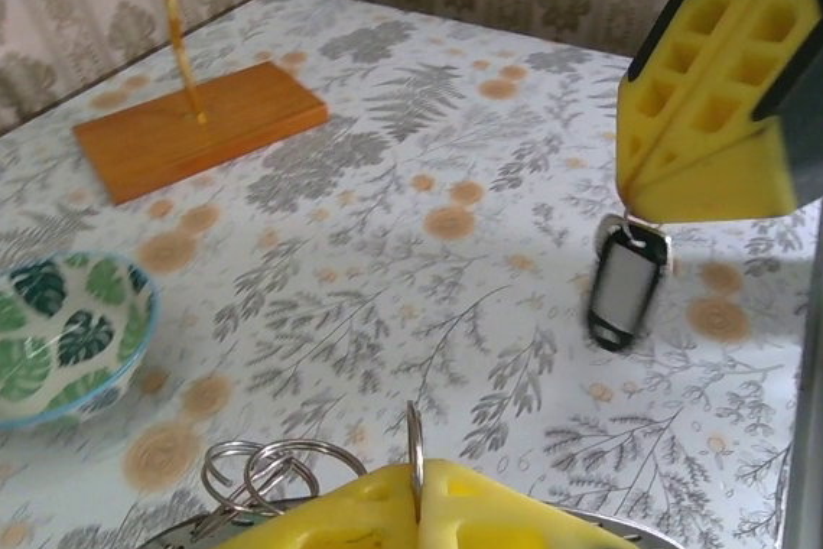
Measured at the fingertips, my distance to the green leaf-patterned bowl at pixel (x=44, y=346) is 352 millimetres.
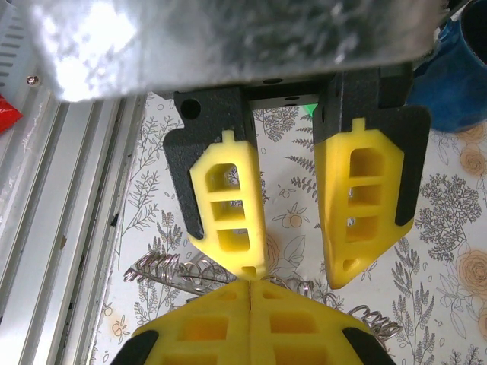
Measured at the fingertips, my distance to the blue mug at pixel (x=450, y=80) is 254 millimetres.
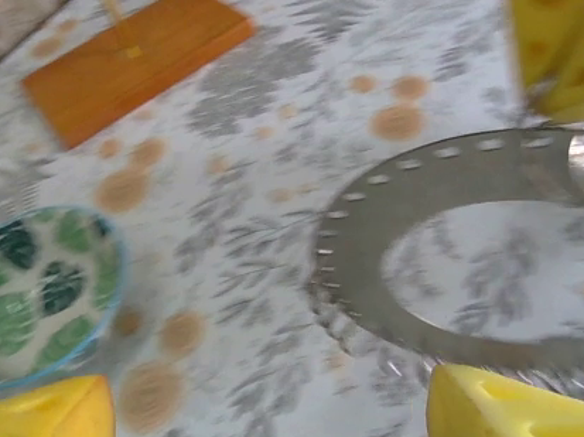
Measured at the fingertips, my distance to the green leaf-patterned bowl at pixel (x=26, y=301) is 320 millimetres.
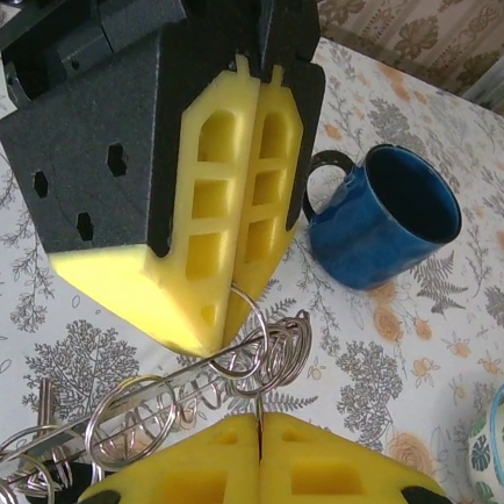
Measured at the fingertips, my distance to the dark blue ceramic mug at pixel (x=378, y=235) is 242 millimetres.
